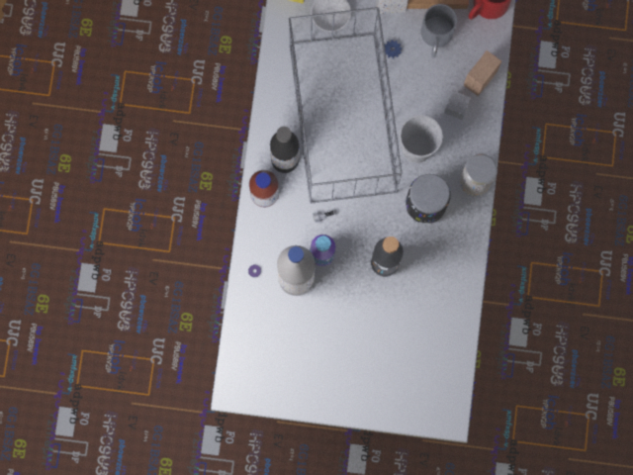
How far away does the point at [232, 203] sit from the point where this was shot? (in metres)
4.29 m

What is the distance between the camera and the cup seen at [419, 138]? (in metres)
3.43 m

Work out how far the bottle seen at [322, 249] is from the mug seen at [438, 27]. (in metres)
0.58 m

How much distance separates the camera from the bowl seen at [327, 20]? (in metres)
3.47 m

